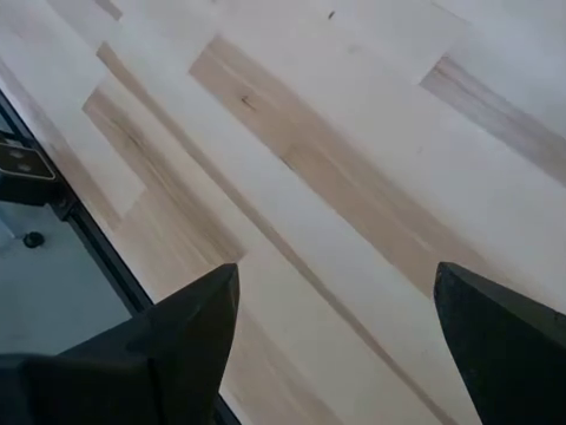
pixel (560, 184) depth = 18.9 cm.
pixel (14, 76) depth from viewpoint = 40.1 cm.
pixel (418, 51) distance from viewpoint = 22.8 cm.
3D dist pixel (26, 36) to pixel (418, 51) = 39.3 cm.
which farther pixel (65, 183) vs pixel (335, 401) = Pixel (65, 183).
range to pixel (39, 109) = 37.8 cm.
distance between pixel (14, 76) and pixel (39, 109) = 6.1 cm.
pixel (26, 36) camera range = 40.1 cm.
